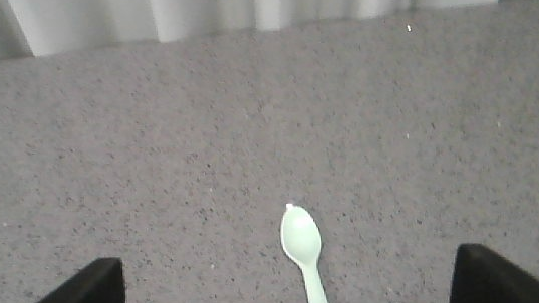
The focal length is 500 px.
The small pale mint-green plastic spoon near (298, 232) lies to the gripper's right.
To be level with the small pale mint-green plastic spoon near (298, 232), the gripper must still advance 26.5 centimetres.
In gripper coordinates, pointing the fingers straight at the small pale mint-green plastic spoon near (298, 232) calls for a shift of 1.5 centimetres right and 13.9 centimetres down.
